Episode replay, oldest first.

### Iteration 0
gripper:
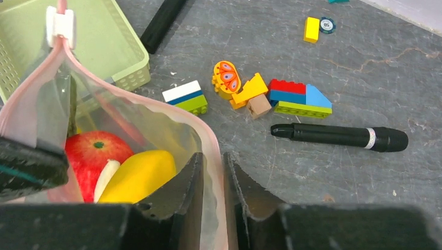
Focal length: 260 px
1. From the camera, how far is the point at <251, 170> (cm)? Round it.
45 centimetres.
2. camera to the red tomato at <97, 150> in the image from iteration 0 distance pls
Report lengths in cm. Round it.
21 centimetres.
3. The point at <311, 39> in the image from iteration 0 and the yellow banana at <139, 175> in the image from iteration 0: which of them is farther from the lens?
The point at <311, 39> in the image from iteration 0.

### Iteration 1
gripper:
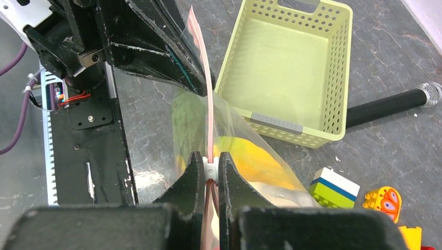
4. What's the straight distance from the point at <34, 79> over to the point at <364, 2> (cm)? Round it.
74 centimetres.
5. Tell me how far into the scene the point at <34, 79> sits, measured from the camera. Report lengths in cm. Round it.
47 centimetres.
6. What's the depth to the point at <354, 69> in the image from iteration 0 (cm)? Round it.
53 centimetres.
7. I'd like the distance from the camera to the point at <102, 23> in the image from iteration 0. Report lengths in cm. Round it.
50 centimetres.
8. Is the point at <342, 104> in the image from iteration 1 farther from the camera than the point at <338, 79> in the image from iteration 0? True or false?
False.
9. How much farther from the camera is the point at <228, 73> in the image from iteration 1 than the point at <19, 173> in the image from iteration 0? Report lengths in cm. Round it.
41 centimetres.
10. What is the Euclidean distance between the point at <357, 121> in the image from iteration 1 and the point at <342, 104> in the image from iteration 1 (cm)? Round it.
8 centimetres.
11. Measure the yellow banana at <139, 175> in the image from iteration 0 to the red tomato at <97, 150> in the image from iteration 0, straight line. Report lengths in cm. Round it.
6 centimetres.
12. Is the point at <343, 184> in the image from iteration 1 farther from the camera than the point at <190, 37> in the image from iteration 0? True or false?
False.
